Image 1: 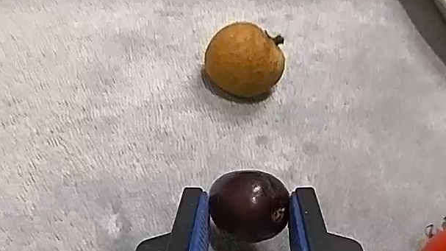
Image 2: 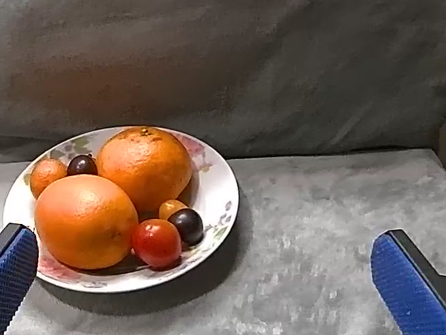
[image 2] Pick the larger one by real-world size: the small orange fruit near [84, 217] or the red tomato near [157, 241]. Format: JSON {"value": "small orange fruit"}
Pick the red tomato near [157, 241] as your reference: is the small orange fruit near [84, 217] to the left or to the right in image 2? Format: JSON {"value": "left"}
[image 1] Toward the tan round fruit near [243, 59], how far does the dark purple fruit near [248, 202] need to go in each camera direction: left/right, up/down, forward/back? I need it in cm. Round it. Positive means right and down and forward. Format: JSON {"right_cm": 0, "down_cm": -4, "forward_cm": 4}
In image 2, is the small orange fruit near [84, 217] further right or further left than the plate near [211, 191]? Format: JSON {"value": "left"}
